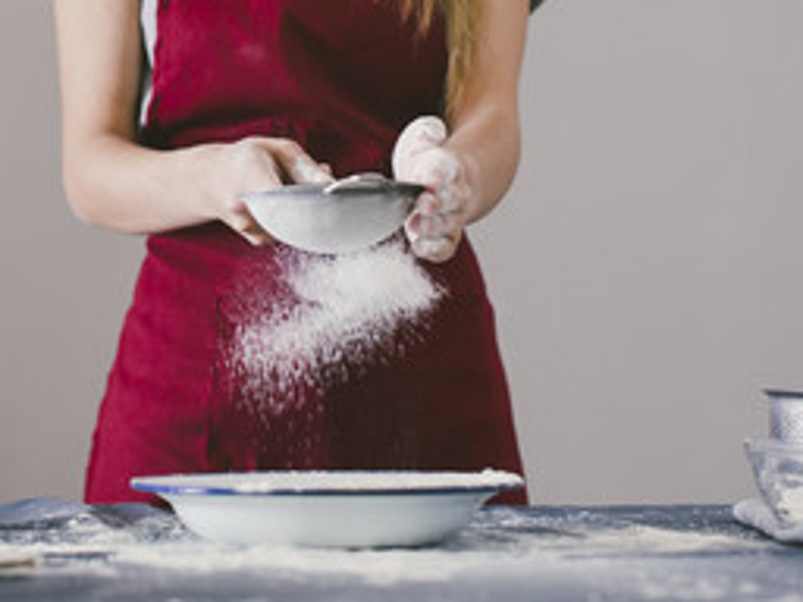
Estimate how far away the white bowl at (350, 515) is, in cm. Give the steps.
Opposite edges: (131, 485), (523, 485)
Actual size ~ 25.0 cm
Size in pixels = 523 - 131 = 392 px
Focal length ~ 1420 px
Distance = focal length * actual size / size in pixels = 1420 * 25.0 / 392 = 90.6 cm
